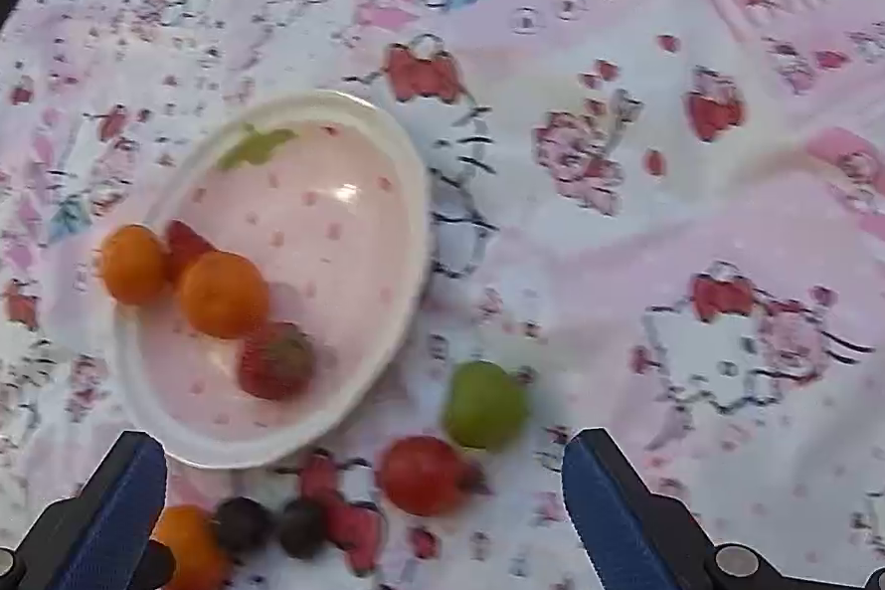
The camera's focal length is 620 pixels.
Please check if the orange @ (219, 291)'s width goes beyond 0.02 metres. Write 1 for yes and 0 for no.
1
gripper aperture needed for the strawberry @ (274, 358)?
About 0.034 metres
